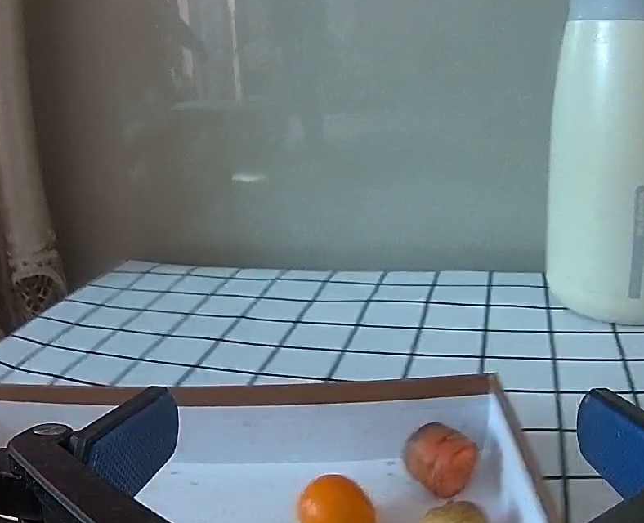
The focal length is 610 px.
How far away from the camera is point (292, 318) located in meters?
0.477

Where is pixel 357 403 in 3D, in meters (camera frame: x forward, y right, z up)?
(0.286, 0.016, -0.068)

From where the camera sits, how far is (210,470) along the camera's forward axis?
11.74 inches

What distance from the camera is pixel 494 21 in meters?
0.486

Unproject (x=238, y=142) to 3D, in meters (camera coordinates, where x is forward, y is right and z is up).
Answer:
(0.590, -0.083, 0.116)

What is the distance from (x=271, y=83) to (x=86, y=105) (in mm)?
225

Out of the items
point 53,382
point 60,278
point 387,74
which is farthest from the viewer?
point 60,278

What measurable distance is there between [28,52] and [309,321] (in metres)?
0.474

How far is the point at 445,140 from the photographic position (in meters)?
0.532

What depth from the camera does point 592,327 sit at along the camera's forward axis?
16.23 inches

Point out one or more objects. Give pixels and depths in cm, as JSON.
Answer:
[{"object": "table", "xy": [347, 318], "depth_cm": 47.2}]

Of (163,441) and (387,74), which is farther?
(387,74)

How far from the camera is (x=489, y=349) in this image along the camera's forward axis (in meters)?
0.402

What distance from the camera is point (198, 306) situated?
0.517 meters

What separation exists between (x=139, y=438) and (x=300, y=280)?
43.6cm

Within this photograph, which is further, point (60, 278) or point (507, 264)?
point (60, 278)

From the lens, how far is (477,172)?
0.531 metres

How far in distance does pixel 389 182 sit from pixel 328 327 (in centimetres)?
16.8
